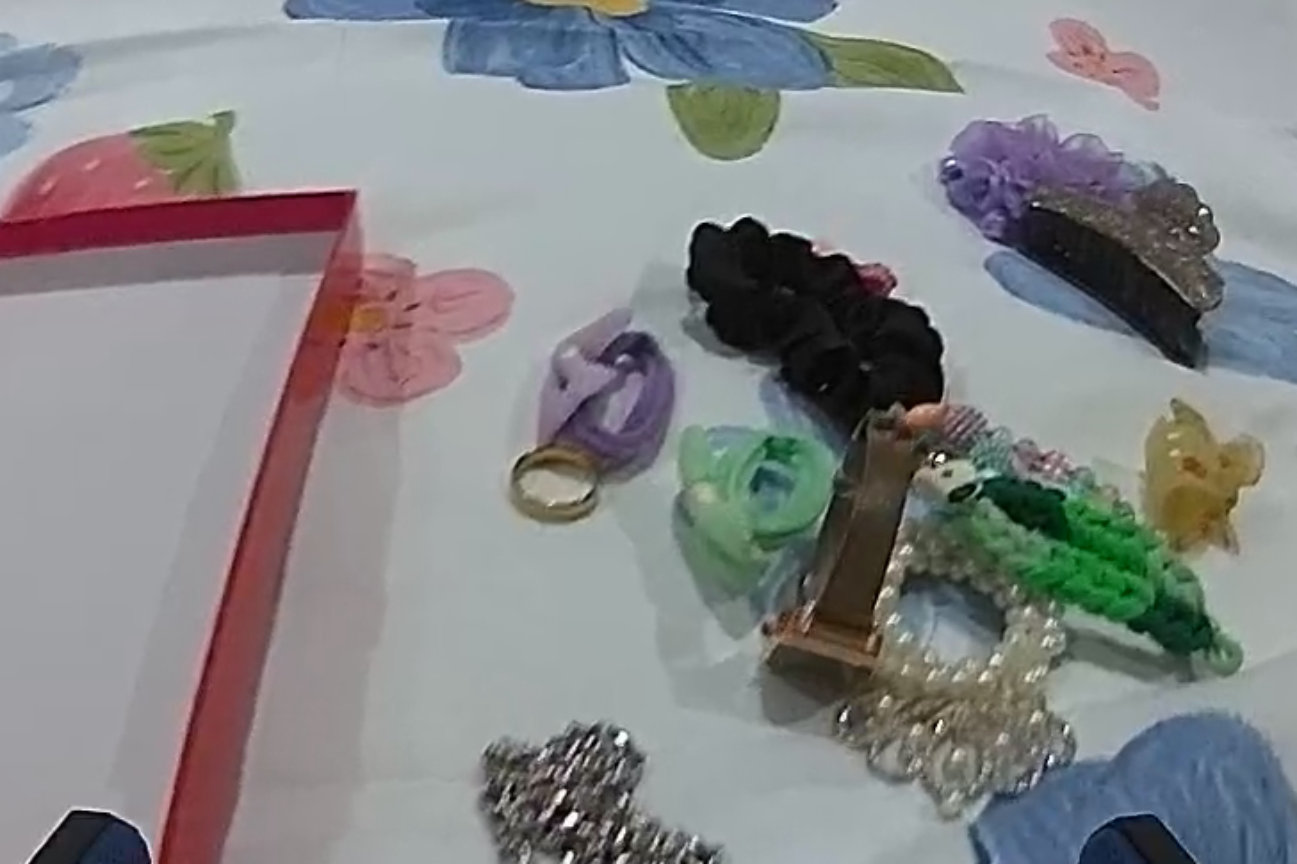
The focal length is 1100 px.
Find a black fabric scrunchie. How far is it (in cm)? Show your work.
Location: (779, 298)
Opposite edges: (693, 233), (927, 402)
Size in the image = √((927 − 693)² + (402 − 233)²) = 289 px
Physical size ≈ 8.8 cm
Depth = focal length × physical size ÷ size in the image = 1100 × 8.8 ÷ 289 = 33.5 cm
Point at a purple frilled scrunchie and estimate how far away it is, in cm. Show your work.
Location: (611, 387)
Opposite edges: (548, 371), (671, 412)
Size in the image = √((671 − 548)² + (412 − 371)²) = 130 px
Physical size ≈ 3.5 cm
Depth = focal length × physical size ÷ size in the image = 1100 × 3.5 ÷ 130 = 29.6 cm
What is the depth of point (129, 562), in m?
0.254
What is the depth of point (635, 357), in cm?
31.0
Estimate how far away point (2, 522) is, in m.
0.263
